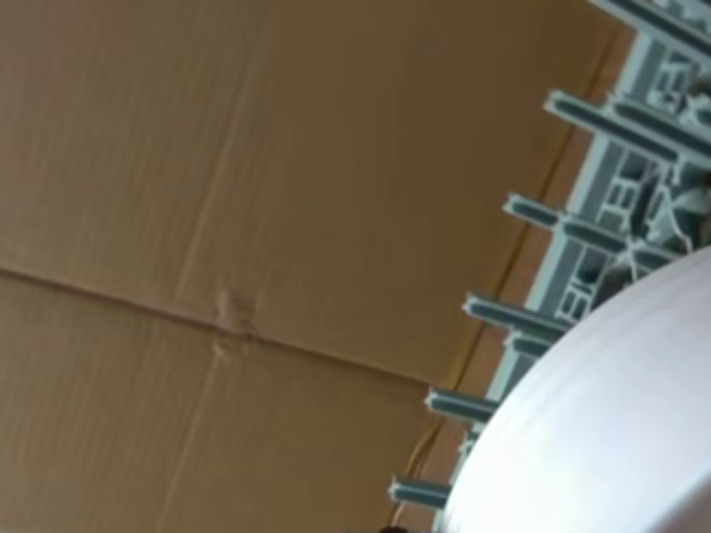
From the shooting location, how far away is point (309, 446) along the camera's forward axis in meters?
0.546

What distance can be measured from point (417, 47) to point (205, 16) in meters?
0.132

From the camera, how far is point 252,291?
503 mm

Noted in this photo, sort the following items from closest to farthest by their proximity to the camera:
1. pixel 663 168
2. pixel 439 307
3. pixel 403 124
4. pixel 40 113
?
pixel 663 168 < pixel 40 113 < pixel 403 124 < pixel 439 307

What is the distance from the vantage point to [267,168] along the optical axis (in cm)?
48.1

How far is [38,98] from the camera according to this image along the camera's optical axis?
446 mm

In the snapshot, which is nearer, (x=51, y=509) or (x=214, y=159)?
(x=214, y=159)

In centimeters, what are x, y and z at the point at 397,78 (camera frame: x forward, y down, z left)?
(47.8, -12.3, -2.8)

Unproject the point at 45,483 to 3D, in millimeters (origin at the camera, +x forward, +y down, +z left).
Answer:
(518, 155, 219)

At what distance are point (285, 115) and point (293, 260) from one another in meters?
0.097

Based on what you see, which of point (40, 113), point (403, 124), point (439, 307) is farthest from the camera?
point (439, 307)

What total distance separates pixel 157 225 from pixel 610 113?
29.4cm

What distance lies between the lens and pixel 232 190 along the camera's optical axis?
481mm

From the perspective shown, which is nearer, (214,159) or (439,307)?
(214,159)

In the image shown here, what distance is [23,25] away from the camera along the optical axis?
1.425ft

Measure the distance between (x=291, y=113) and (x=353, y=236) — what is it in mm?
92

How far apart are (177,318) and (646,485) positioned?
1.513 feet

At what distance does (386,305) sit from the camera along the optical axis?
1.715 ft

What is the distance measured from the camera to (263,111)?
47.0 cm

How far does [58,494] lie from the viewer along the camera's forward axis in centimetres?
52.2

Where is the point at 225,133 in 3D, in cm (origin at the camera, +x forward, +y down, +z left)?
(47.0, -8.4, 8.1)

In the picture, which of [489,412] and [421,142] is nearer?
[489,412]

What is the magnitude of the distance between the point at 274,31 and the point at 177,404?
262 millimetres
